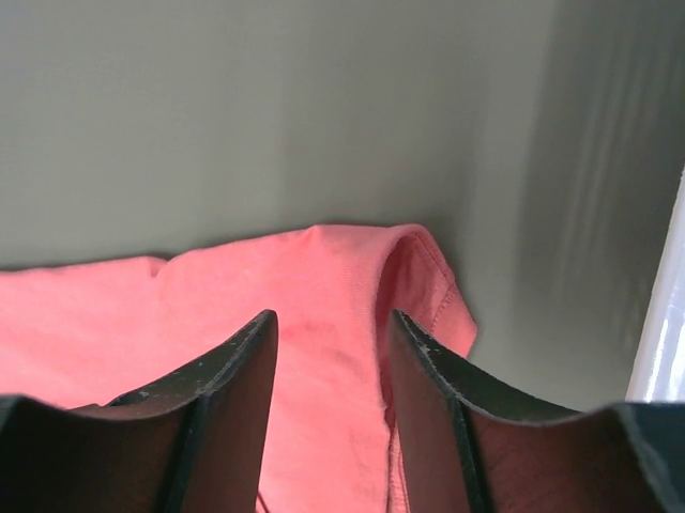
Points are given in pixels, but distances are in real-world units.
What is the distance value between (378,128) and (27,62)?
25.3cm

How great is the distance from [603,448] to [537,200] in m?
0.18

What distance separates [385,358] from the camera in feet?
0.71

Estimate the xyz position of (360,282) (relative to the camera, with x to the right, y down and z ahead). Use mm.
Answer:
(9, 12, 215)

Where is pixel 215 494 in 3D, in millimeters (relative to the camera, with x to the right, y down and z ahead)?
(-23, 42, 75)

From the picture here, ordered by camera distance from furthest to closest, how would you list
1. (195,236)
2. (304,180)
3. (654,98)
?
(195,236)
(304,180)
(654,98)

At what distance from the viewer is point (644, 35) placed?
0.17 metres

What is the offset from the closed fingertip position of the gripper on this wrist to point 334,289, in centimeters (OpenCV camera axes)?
(0.0, -0.5, 7.3)

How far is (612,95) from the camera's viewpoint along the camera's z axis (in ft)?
0.59

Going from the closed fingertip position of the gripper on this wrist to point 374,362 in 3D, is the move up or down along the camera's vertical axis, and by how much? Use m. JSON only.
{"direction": "down", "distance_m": 0.033}

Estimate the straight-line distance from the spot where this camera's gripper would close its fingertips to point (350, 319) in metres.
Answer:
0.07

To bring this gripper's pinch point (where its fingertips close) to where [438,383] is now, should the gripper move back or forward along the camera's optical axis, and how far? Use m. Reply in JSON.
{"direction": "back", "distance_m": 0.065}

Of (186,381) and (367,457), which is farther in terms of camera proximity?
(367,457)

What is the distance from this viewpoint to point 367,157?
21.8 cm

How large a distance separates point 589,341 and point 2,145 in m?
0.40

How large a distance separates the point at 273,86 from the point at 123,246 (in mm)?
145

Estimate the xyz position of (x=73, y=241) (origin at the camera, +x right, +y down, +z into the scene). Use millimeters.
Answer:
(-187, -13, 288)

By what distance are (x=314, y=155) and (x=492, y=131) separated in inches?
3.59

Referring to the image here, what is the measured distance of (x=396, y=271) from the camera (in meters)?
0.21

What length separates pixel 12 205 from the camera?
30.4 cm

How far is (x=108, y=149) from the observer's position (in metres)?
0.27

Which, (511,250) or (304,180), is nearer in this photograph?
(511,250)

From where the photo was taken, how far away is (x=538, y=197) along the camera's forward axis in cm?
19.5

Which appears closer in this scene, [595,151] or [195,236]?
[595,151]

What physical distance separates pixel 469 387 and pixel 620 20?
18.5 cm

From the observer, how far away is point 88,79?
269mm

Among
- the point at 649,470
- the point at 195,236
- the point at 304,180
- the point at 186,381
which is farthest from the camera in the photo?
the point at 195,236
